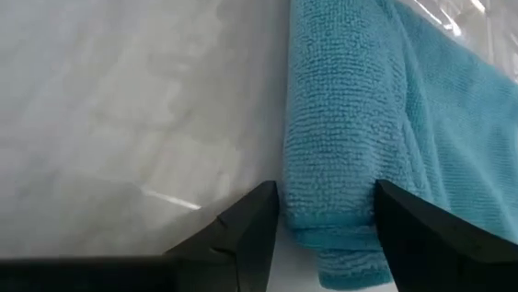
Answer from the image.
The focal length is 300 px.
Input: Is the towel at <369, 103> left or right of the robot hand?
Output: right
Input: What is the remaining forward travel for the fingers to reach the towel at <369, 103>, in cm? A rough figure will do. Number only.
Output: 2
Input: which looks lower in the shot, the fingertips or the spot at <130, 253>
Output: the spot at <130, 253>
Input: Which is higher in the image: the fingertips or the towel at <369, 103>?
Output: the towel at <369, 103>
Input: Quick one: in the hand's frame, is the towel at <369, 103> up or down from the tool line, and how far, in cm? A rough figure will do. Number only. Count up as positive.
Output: 3
